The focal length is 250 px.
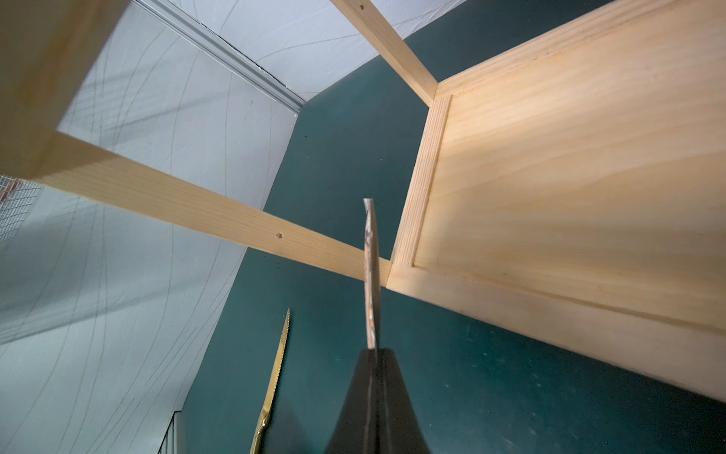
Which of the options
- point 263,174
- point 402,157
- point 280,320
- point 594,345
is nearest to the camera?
point 594,345

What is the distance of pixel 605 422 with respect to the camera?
112 mm

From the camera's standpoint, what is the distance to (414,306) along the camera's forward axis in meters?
0.202

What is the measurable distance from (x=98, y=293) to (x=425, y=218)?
63.0 centimetres

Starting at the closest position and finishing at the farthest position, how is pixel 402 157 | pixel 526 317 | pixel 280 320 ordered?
pixel 526 317 < pixel 402 157 < pixel 280 320

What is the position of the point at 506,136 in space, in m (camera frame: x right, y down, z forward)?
(0.092, -0.053, 0.174)

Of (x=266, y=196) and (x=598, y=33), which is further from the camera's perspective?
(x=266, y=196)

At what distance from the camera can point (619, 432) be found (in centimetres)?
10.8

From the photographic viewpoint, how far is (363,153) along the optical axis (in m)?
0.348

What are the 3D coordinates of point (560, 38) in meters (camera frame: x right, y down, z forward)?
(0.126, -0.114, 0.169)

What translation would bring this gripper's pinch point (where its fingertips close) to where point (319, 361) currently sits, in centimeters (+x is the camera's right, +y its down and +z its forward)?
(-5.3, 8.4, 16.5)

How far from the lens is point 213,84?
1.824ft

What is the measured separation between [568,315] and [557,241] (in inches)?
1.33

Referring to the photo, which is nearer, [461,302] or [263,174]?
[461,302]

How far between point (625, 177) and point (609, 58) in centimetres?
7.3

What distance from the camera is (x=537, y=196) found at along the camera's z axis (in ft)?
0.477

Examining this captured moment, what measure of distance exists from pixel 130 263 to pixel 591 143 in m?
0.700

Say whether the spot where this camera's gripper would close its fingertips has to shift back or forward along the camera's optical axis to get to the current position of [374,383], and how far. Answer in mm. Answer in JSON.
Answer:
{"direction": "back", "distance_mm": 18}

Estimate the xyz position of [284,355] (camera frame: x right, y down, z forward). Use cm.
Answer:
(-10.6, 15.4, 31.0)

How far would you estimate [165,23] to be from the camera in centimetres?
50.3

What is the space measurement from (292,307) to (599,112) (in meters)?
0.343

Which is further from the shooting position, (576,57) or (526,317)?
(576,57)

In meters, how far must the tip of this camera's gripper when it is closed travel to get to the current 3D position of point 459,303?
0.079

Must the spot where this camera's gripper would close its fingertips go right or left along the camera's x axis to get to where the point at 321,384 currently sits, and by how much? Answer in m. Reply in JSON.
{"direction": "left", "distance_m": 0.049}

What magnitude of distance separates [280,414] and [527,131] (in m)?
0.337

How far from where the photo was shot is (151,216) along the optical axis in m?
0.108

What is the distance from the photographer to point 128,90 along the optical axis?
0.480 meters
